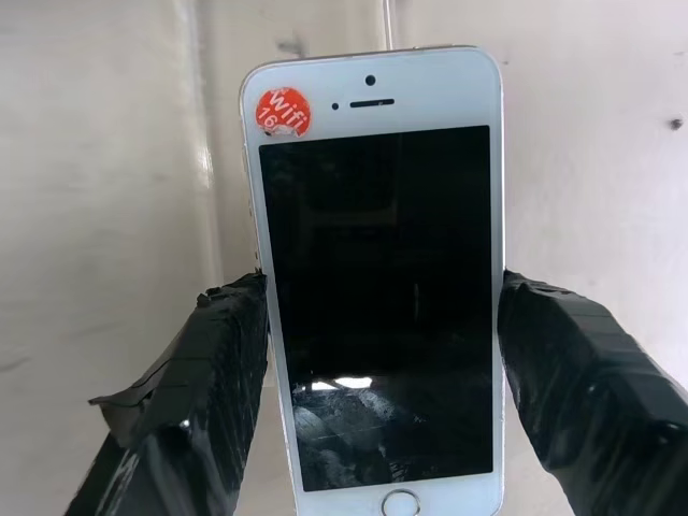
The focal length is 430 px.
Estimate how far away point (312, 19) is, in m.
0.12
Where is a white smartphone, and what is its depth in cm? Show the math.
Pixel: (373, 149)
Edges: (268, 285), (501, 280)
Apparent size = sqrt((501 - 268)^2 + (285 - 280)^2) = 233 px
Actual size ≈ 5.0 cm
Depth = focal length * actual size / apparent size = 430 * 5.0 / 233 = 9.2 cm
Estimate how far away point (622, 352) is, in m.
0.06
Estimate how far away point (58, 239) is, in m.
0.11
